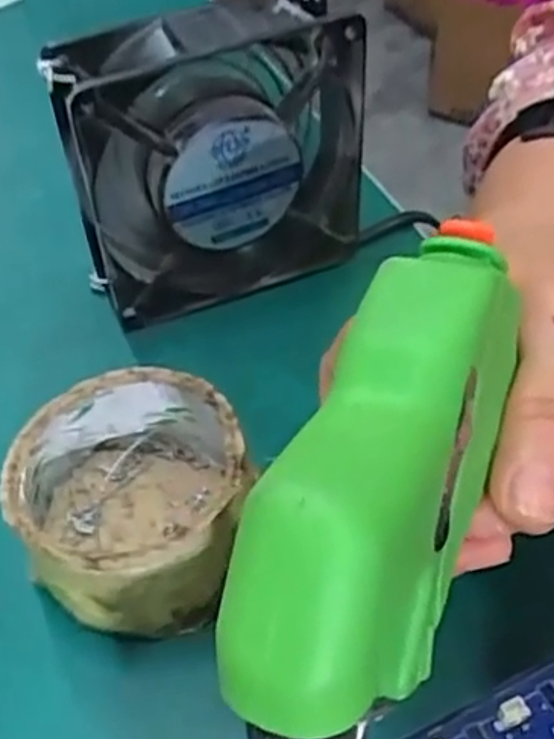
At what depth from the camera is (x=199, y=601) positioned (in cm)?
28.3

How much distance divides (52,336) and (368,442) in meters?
0.27

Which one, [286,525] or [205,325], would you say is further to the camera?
[205,325]

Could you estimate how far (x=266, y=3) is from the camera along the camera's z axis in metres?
0.35

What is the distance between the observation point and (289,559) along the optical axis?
0.14m

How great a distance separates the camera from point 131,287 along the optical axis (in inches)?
14.91

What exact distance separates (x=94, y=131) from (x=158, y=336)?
0.346ft

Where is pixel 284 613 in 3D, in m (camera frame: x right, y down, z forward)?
(0.001, 0.041, 0.143)

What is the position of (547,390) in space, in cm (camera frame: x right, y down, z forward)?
(6.4, 0.5, 20.7)

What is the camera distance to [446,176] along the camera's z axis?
1.66 meters

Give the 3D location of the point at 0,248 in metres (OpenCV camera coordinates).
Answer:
(-0.144, -0.063, 0.449)

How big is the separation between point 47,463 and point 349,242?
185 mm

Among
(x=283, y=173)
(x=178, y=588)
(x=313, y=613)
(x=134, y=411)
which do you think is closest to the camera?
(x=313, y=613)

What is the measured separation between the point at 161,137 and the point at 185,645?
0.633 ft

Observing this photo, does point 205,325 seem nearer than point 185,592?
No

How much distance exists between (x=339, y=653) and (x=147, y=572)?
0.13 m

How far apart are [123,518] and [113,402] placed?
4.3cm

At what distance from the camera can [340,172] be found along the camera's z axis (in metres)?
0.40

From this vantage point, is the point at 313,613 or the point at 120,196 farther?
the point at 120,196

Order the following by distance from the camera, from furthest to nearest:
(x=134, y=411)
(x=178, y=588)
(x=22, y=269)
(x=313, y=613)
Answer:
(x=22, y=269)
(x=134, y=411)
(x=178, y=588)
(x=313, y=613)

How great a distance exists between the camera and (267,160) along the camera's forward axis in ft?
1.19

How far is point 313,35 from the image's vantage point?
0.33 meters

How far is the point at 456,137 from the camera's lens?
5.776 feet
